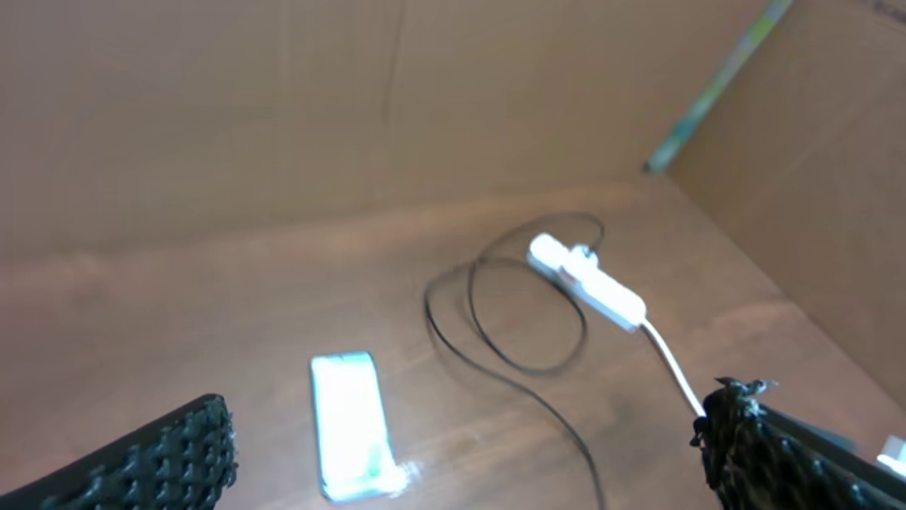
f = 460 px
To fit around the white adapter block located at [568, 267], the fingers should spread 5.7 centimetres.
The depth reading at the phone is 49.0 centimetres.
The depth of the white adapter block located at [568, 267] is 71.8 centimetres.
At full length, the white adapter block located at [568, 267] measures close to 21.2 centimetres.
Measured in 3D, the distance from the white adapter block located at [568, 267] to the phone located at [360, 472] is 41.8 centimetres.
